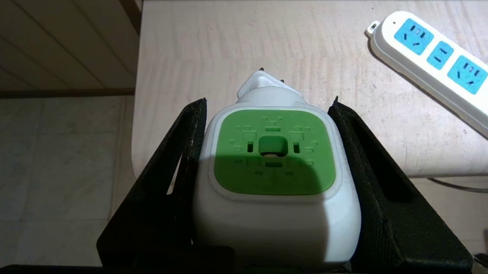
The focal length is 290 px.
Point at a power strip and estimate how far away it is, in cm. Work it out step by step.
Location: (444, 73)
Edge pixels: (433, 97), (465, 50)
Size in the image = sqrt((465 - 433)**2 + (97 - 50)**2) = 57 px
Real size ~ 5.8 cm
Distance from the camera = focal length * real size / size in the image = 290 * 5.8 / 57 = 29.5 cm
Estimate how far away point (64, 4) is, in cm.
63.3
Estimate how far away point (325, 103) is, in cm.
32.0
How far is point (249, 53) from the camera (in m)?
0.341
